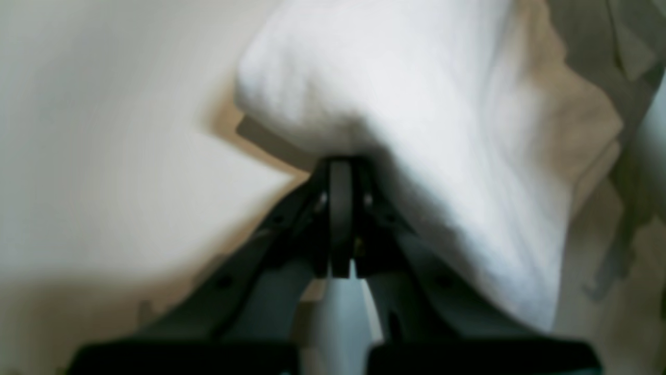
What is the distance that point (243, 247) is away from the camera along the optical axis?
7.5cm

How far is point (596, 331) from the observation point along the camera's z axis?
0.146 m

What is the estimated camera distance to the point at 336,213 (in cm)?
9.7

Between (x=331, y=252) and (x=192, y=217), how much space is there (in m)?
0.059

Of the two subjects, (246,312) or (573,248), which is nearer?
(246,312)

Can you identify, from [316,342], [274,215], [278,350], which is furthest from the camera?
[316,342]

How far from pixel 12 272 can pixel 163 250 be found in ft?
0.182

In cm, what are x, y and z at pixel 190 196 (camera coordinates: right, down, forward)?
(-5.9, 0.2, 11.2)

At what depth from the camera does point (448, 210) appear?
0.350ft

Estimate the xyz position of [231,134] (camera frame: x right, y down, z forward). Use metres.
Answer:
(-0.043, -0.023, 0.114)

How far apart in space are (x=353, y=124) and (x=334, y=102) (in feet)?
0.033

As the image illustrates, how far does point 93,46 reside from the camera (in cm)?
10.5

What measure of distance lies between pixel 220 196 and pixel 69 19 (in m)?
0.086

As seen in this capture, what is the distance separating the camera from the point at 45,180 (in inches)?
4.12

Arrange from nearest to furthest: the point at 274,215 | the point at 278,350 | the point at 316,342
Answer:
the point at 278,350
the point at 274,215
the point at 316,342

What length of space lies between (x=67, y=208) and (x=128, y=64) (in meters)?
0.059

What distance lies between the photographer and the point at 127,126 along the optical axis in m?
0.108

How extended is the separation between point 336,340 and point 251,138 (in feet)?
0.309

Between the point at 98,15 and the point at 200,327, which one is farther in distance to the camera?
the point at 98,15

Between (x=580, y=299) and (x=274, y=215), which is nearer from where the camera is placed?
(x=274, y=215)

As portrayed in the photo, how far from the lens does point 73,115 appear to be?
10.5 cm

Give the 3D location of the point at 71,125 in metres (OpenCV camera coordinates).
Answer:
(-0.101, -0.025, 0.105)

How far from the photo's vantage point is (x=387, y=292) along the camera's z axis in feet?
0.267
